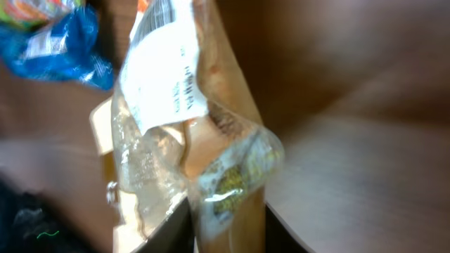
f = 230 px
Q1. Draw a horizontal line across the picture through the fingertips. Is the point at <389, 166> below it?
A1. No.

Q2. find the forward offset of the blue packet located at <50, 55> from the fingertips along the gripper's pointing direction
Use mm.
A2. 127 millimeters or so.

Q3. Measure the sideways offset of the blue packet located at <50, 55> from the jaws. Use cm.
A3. 14.7 centimeters left to line up with the blue packet located at <50, 55>.

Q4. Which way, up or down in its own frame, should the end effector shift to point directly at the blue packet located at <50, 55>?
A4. For pointing at the blue packet located at <50, 55>, the required vertical shift in the end effector's frame is up.

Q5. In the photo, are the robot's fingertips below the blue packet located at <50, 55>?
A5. Yes.

